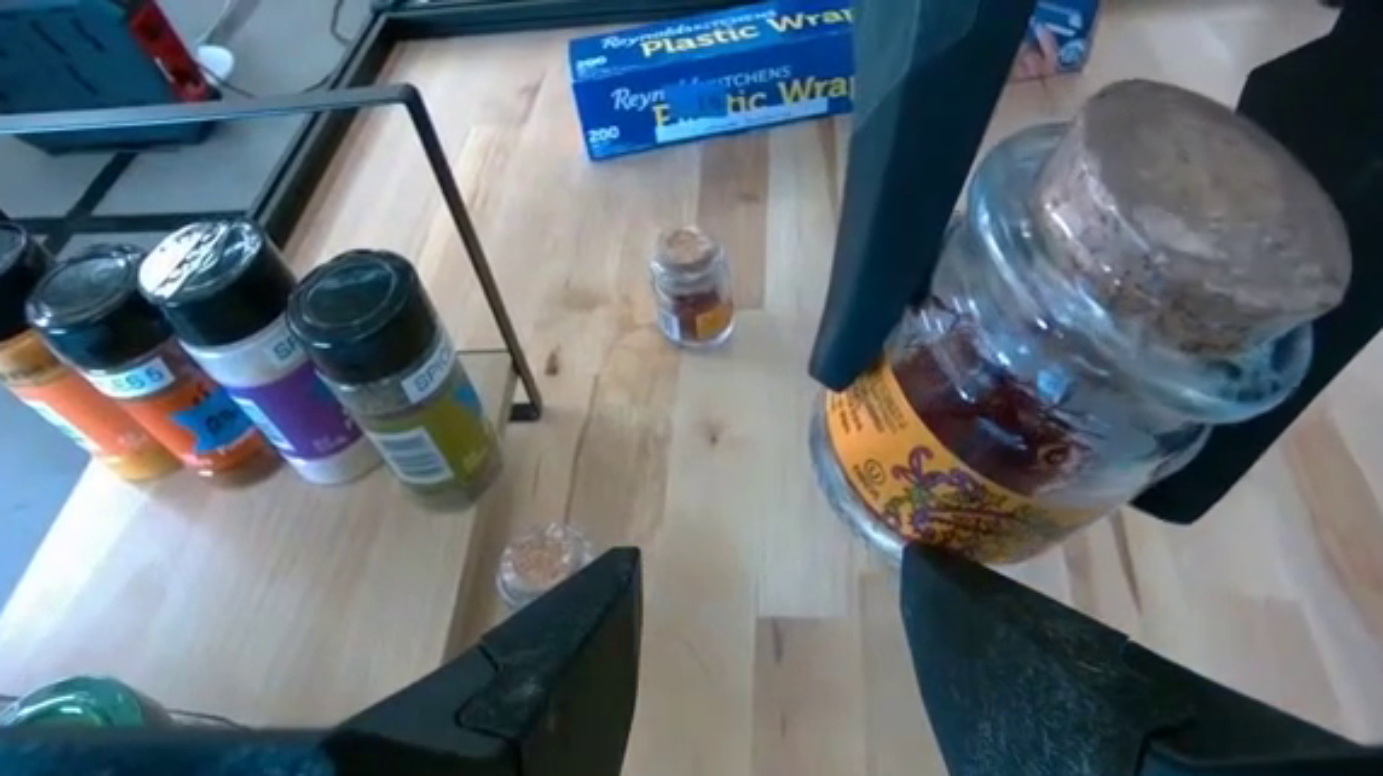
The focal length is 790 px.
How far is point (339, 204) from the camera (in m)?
0.53
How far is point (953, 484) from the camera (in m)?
0.09
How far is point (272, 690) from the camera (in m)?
0.29
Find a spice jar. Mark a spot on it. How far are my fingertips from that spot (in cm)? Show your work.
Where the fingertips would meet: pixel (766, 578), depth ≈ 11.0 cm
Spice jar: pixel (1142, 264), depth ≈ 6.9 cm
Forward = object depth - fingertip depth = 6.9 - 11.0 = -4.1 cm
Right of the fingertips ≈ 3.0 cm
Down from the fingertips ≈ -3.5 cm
Straight-line distance = sqrt(forward^2 + right^2 + down^2) = sqrt((-4.1)^2 + 3.0^2 + (-3.5)^2) = 6.2 cm
